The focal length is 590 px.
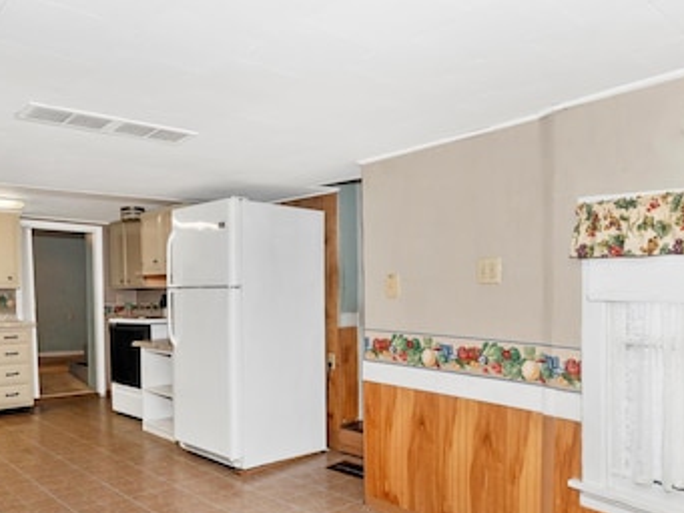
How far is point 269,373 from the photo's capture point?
167 inches

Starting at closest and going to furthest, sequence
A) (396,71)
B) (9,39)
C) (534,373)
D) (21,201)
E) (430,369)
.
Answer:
(9,39)
(396,71)
(534,373)
(430,369)
(21,201)

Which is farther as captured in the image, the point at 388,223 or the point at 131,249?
the point at 131,249

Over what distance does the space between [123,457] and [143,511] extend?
1211mm

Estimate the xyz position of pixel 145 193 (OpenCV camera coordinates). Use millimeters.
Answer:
(-1672, -514, 4913)

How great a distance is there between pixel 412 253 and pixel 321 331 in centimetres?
145

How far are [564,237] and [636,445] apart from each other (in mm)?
921

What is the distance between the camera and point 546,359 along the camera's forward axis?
2.74 metres

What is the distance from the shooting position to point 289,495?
3.64 m

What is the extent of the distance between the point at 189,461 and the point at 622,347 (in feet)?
10.5

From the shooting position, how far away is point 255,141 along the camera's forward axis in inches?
128

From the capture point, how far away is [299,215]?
4.55 metres

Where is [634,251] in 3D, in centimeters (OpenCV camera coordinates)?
(113, 0, 242)

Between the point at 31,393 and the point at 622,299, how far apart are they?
19.1 feet

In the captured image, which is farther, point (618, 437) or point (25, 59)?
point (618, 437)

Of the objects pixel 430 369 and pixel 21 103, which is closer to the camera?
pixel 21 103

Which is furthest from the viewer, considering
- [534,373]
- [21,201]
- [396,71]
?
[21,201]

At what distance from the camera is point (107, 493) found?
141 inches

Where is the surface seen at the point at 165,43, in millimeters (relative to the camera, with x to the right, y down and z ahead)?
(-587, -690, 1971)

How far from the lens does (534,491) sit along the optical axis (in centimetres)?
276

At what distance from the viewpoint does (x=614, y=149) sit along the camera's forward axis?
8.45 feet

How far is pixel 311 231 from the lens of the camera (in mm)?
4636

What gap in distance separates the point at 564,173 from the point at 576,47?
721mm
